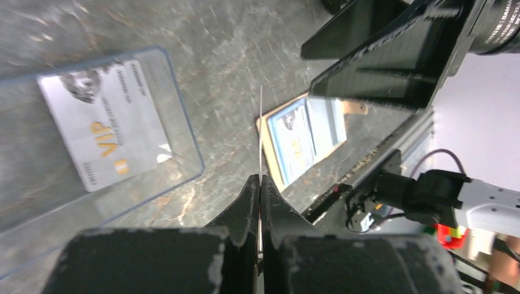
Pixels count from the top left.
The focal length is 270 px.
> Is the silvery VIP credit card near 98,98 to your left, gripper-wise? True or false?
true
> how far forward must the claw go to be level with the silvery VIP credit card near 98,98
about 77 millimeters
